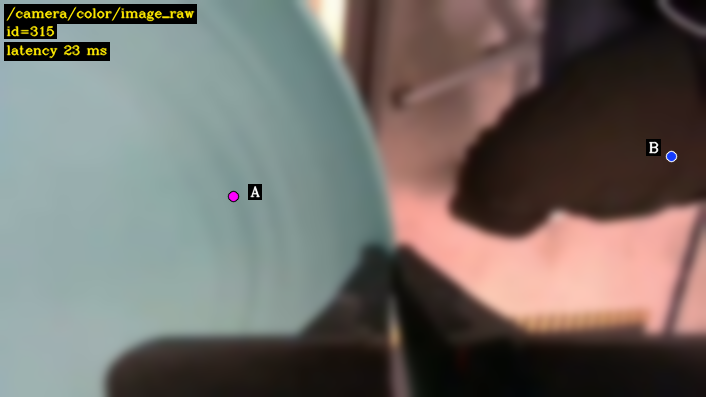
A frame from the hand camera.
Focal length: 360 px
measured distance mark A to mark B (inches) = 16.7
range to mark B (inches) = 13.9
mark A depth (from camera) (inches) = 5.4
